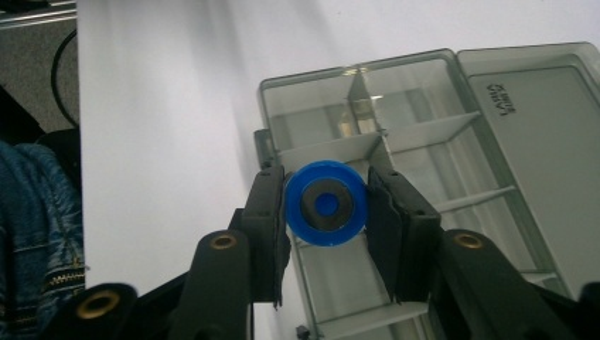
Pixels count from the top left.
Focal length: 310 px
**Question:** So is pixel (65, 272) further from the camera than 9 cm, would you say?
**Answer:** Yep.

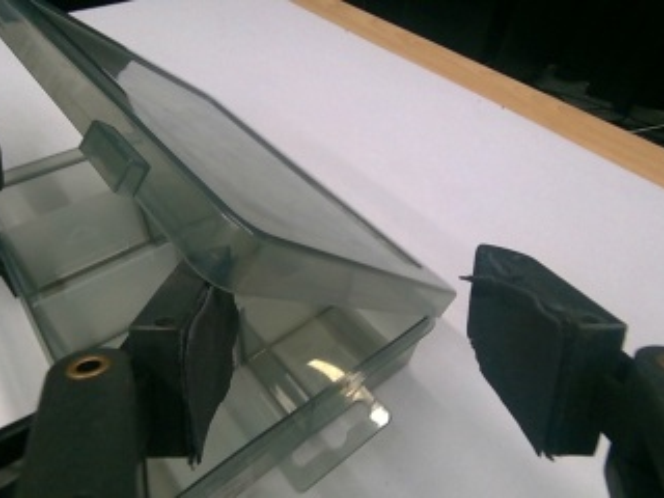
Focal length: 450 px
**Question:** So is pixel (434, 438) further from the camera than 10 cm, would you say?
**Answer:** Yep.

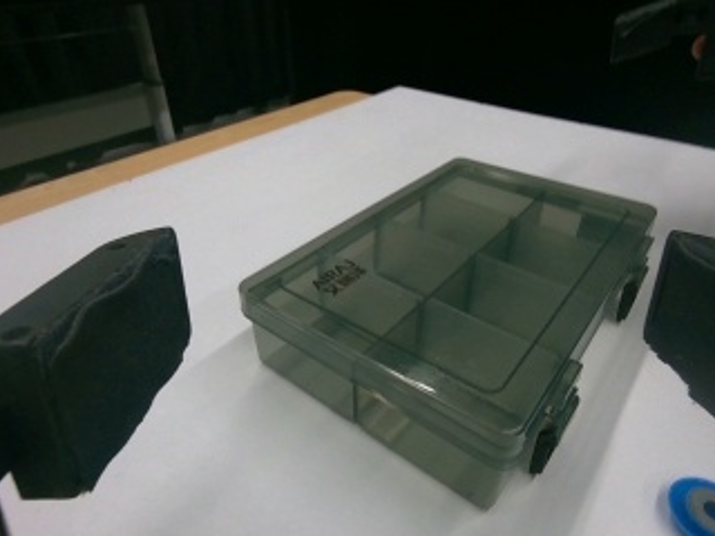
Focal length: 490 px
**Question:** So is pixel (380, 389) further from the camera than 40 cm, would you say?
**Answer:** Nope.

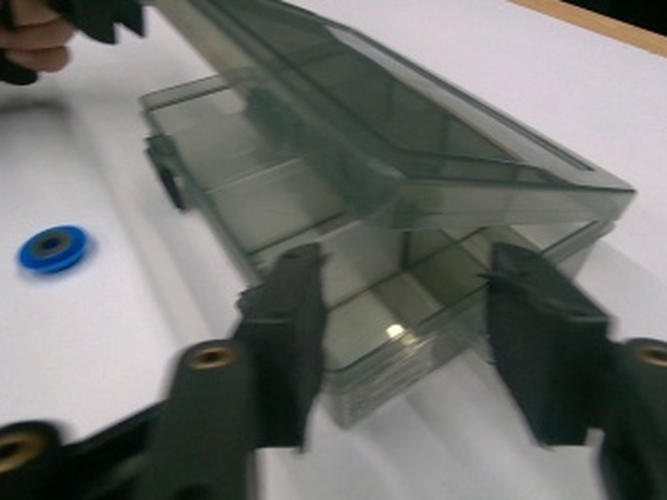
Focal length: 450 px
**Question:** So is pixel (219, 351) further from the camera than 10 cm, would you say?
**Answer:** Nope.

